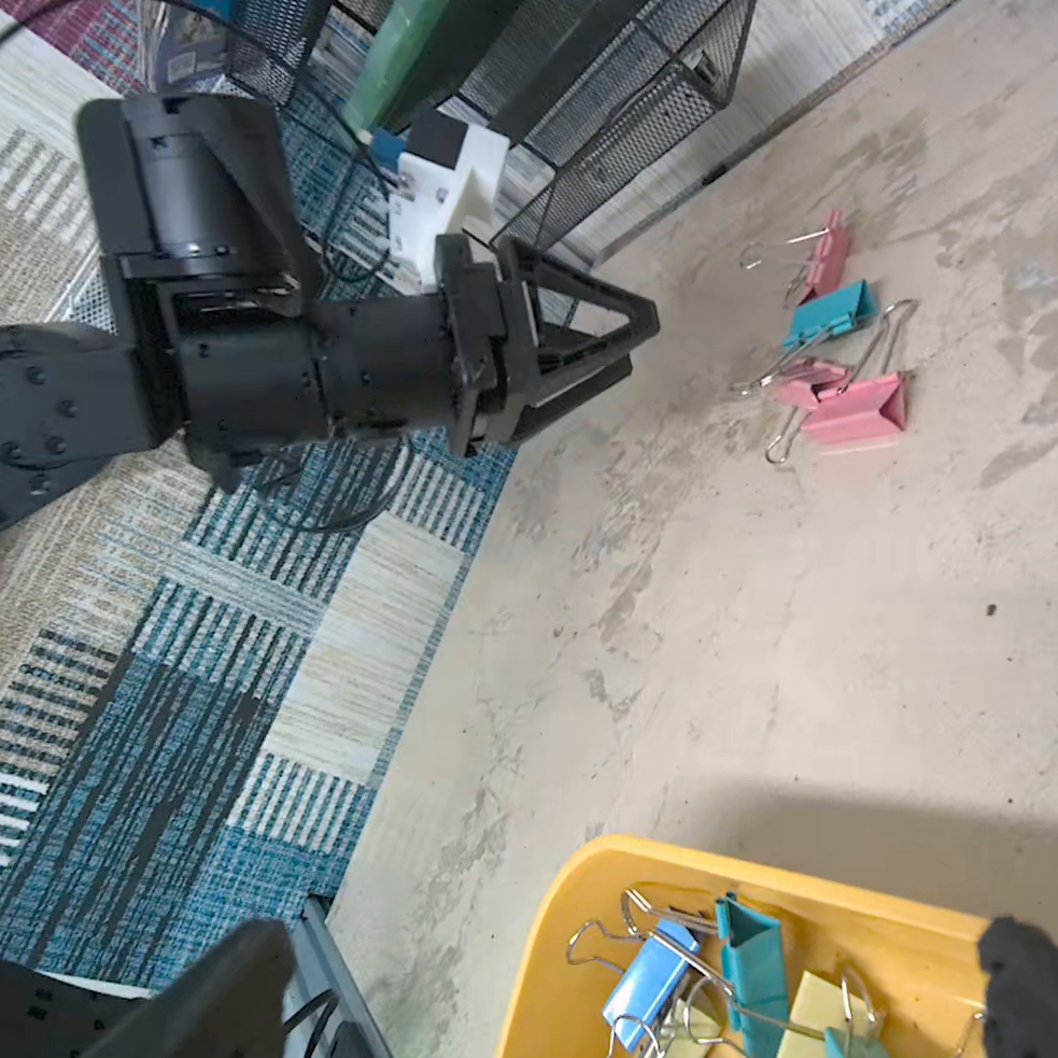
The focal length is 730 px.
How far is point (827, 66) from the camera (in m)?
0.579
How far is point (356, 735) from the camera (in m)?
0.768
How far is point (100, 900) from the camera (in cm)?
65.0
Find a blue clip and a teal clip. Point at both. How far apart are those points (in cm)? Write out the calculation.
Blue clip: pixel (849, 306), depth ≈ 40.0 cm
Teal clip: pixel (756, 964), depth ≈ 24.9 cm
Offset in the image plane ≈ 27.0 cm
Depth offset = 40.0 - 24.9 = 15.1 cm
Straight-line distance = √(offset in the image plane² + depth offset²) = √(27.0² + 15.1²) = 30.9 cm
